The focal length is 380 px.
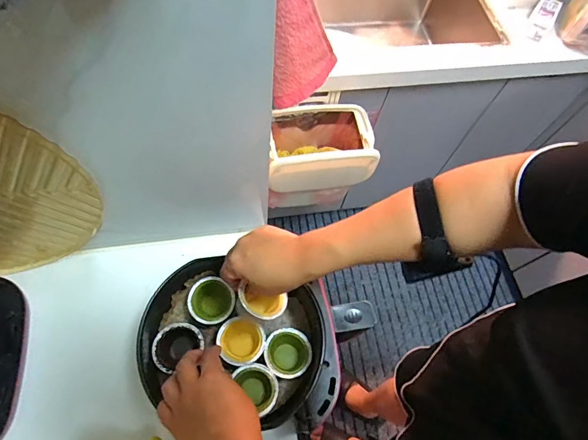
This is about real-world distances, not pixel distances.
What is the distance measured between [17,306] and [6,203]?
187 millimetres

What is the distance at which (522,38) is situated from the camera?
961 millimetres

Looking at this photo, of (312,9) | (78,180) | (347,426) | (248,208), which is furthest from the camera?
(347,426)

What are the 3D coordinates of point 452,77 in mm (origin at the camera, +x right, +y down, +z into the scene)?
(381, -342, 920)

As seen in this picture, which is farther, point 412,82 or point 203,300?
point 412,82

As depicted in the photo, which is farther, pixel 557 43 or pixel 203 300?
pixel 557 43

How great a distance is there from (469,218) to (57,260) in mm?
576

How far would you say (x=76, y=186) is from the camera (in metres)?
0.438

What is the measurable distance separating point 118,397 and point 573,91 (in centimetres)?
130.3

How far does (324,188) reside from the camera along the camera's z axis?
3.219 feet

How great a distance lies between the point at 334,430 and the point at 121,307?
913mm

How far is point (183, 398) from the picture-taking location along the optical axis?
15.07 inches

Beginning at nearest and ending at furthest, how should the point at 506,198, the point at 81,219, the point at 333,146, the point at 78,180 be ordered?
the point at 506,198 → the point at 78,180 → the point at 81,219 → the point at 333,146

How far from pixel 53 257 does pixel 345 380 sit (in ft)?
3.303

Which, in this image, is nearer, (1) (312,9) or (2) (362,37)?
(1) (312,9)

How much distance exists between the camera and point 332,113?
0.952 metres

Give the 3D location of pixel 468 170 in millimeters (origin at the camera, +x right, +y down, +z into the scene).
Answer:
(160, -46, 352)

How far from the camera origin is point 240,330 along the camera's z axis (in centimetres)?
55.7

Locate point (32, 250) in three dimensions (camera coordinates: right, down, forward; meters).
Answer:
(-0.380, 0.045, 0.557)

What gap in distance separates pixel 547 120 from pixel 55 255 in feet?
4.374

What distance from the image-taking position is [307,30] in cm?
37.3

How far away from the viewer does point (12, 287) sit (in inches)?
21.57

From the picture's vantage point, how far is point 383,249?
0.375 m
